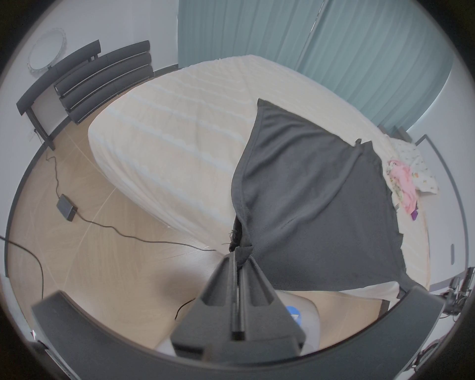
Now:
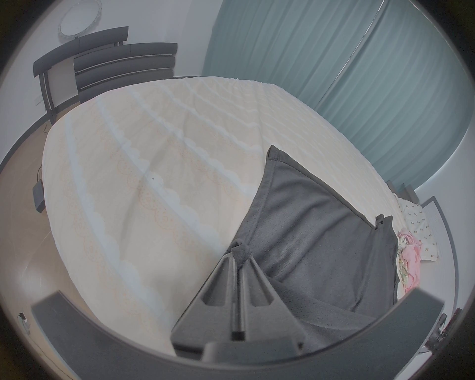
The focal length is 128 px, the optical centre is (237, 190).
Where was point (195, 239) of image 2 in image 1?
[233, 139]
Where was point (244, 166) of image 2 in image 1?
[245, 111]
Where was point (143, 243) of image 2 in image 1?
[209, 144]
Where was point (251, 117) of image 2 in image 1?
[241, 86]
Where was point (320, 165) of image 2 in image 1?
[296, 107]
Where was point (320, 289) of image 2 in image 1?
[305, 161]
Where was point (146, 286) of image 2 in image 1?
[216, 158]
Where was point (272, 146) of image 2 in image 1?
[259, 99]
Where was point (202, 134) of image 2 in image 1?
[215, 100]
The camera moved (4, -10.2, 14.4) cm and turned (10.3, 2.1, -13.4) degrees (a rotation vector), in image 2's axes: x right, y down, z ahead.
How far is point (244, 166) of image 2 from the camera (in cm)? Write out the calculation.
In image 1: (245, 111)
Lens distortion: too large to triangulate
Estimated depth ≈ 19.1 cm
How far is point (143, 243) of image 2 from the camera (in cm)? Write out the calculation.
In image 1: (209, 144)
Lens distortion: too large to triangulate
Estimated depth ≈ 9.5 cm
